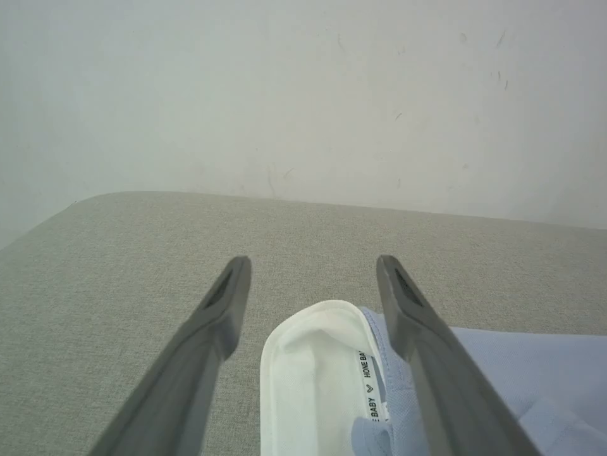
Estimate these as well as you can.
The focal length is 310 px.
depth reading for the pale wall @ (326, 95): 55 centimetres
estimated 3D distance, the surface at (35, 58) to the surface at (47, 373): 59 centimetres
